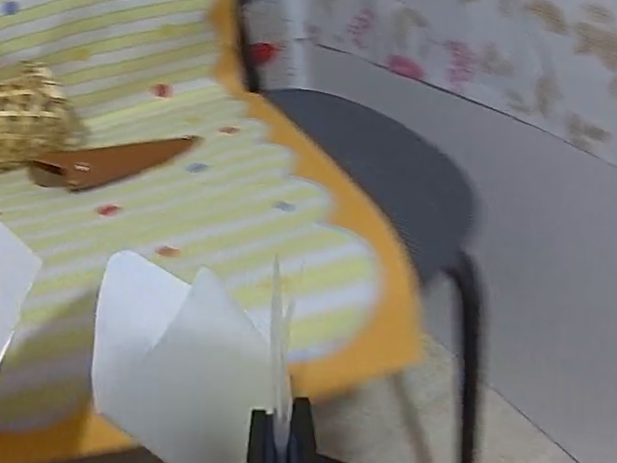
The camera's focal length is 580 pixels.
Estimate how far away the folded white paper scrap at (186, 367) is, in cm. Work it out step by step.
True size ≈ 4.6 cm
Edges: (92, 359), (287, 376)
Size in pixels = √((287 − 92)² + (376 − 359)²) = 196 px
Distance = focal length × true size / size in pixels = 580 × 4.6 / 196 = 13.6 cm
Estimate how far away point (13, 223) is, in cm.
38.3
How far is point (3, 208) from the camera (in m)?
0.406
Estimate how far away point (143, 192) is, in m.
0.404
